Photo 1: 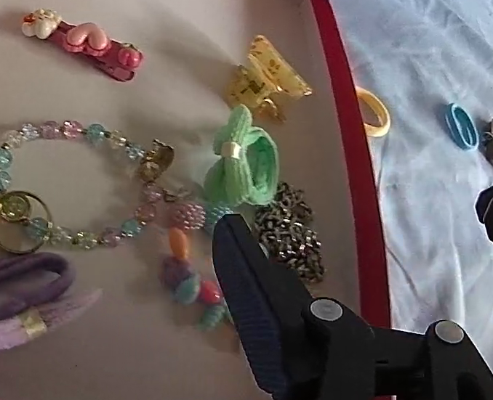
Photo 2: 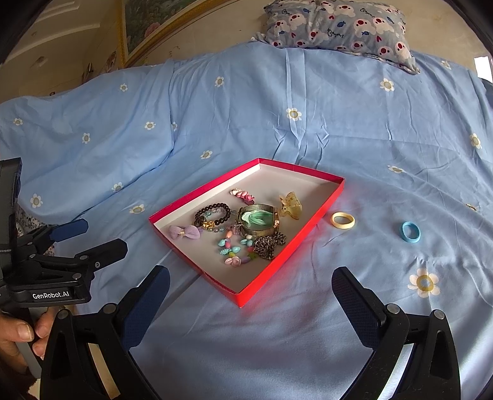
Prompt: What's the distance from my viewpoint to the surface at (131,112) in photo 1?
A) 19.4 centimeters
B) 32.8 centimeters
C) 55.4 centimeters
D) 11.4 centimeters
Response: A)

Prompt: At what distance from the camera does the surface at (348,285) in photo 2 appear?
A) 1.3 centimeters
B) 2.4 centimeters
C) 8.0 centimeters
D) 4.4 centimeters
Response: C)

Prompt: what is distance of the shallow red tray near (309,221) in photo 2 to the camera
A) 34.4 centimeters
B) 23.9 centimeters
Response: B)

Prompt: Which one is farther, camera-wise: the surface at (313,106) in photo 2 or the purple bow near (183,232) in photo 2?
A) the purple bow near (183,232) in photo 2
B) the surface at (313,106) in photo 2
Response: B)

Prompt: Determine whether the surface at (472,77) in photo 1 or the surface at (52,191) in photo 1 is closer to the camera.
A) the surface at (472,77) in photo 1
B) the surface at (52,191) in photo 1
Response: B)

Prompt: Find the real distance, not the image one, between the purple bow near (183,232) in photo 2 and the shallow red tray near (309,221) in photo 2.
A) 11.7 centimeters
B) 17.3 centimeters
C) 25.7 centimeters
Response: B)

